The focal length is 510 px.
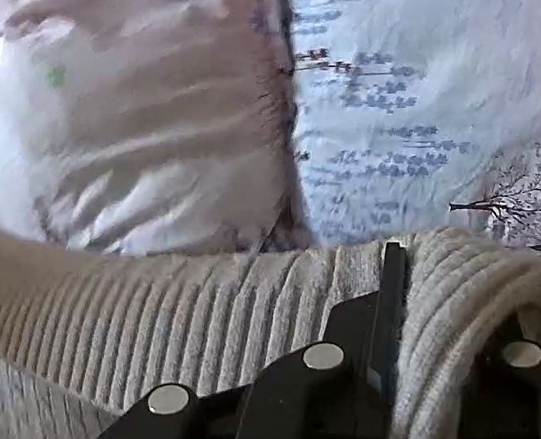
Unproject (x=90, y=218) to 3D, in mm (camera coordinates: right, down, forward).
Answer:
(-177, 5, 472)

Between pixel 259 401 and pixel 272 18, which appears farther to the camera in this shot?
pixel 272 18

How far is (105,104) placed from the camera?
42.9 centimetres

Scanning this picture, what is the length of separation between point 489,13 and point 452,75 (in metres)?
0.054

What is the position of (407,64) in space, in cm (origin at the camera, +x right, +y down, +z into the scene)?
(10.0, -11.6, 35.5)

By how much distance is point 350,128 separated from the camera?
0.394 meters

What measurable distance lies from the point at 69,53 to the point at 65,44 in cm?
1.1

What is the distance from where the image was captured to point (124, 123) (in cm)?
43.4

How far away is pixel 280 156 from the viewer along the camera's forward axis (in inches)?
17.89

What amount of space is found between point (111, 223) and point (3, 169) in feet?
0.460

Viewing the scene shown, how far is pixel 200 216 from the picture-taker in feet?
1.446

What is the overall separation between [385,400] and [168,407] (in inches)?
1.40

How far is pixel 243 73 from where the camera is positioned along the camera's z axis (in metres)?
0.427

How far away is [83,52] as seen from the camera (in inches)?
16.73

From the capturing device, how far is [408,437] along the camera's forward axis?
7.3 centimetres

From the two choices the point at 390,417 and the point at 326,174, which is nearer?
the point at 390,417

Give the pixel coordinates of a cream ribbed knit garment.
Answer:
(161, 319)

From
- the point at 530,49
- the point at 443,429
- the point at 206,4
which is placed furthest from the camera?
the point at 206,4
